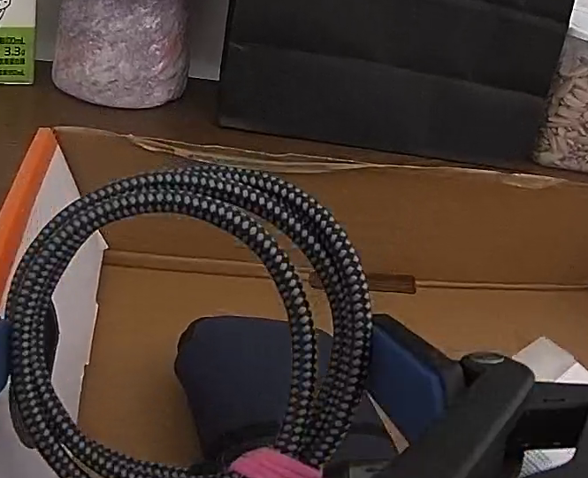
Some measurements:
### Seen from the camera, which is farther off, point (202,19) or point (562,406)?
A. point (562,406)
B. point (202,19)
B

### Which is closest to the camera between point (533,265) and point (445,156)?
A. point (445,156)
B. point (533,265)
B

### Tell me the depth offset from point (74,135) to point (510,56).
A. 19.3cm
B. 9.2cm
A

### Need depth of point (517,295) from the camera.
A. 36.5cm
B. 19.0cm
C. 135.2cm
D. 70.2cm
A

